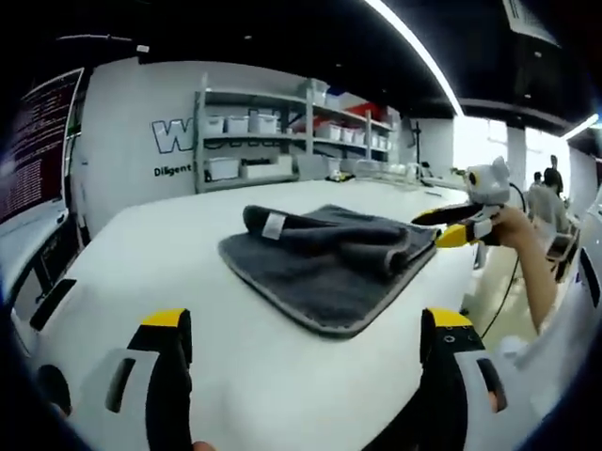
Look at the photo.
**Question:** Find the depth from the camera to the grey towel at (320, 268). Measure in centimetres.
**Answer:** 28.2 centimetres

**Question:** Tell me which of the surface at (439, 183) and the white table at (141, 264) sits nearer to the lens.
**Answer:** the white table at (141, 264)

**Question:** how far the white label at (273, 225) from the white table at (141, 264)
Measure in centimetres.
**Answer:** 27.2 centimetres

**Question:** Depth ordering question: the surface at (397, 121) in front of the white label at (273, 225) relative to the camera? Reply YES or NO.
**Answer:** NO

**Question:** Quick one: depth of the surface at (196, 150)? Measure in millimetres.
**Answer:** 2239 millimetres

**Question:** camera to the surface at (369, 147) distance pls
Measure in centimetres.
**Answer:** 351.9 centimetres

